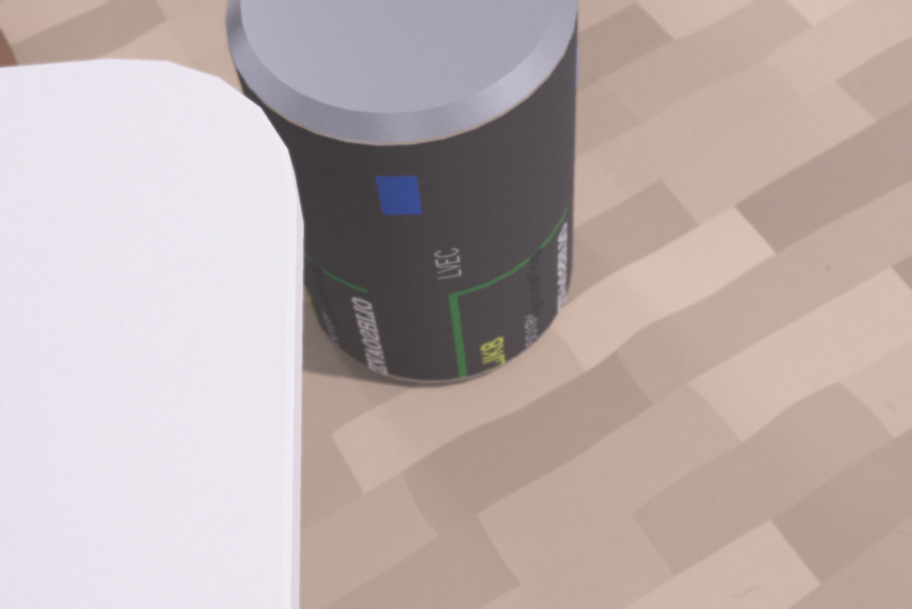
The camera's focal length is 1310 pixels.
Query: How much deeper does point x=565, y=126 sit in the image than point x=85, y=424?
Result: Depth difference is 0.112 meters.
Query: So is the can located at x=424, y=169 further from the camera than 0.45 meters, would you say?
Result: no
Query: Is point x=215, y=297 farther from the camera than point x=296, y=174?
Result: no
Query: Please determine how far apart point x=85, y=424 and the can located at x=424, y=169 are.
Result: Somewhere around 0.108 meters.
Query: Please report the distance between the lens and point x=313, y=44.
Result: Its depth is about 0.265 meters.
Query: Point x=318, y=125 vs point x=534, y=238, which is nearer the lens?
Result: Pretty sure it's point x=318, y=125.
